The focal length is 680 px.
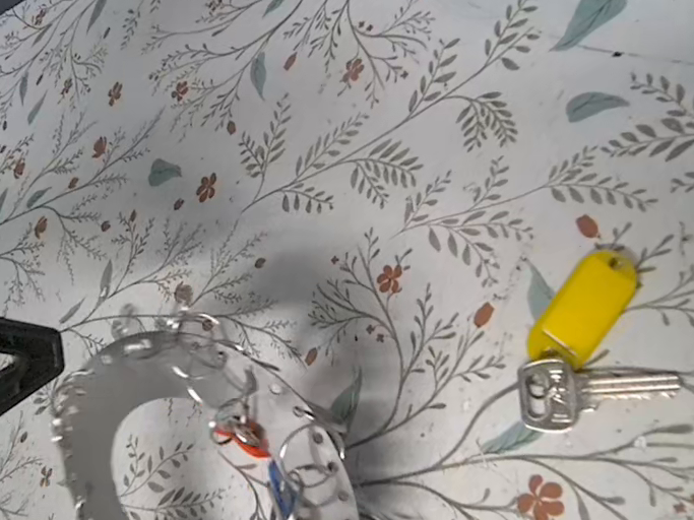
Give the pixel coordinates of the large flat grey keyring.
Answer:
[88, 437]

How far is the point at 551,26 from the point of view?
0.307 m

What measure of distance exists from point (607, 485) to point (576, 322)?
0.054 m

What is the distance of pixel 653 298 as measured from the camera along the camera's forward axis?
0.252 meters

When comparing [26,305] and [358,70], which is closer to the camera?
[358,70]

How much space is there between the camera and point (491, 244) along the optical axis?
0.292 metres

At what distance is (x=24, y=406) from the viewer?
43.8 cm

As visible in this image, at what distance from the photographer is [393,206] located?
0.324 m

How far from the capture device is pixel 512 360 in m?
0.272

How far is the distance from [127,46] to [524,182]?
33.4 cm

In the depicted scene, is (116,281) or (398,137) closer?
(398,137)

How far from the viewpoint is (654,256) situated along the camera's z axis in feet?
0.841

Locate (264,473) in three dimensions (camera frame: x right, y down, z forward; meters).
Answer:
(-0.041, 0.094, 0.318)

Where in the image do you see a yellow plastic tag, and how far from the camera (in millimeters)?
[581,305], 260 millimeters

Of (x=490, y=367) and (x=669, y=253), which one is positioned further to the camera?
(x=490, y=367)

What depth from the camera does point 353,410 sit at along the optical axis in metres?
0.304

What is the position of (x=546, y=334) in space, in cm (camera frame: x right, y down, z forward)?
(7.3, 2.6, 26.6)

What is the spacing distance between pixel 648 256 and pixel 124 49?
1.288 ft

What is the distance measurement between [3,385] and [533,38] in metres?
0.253
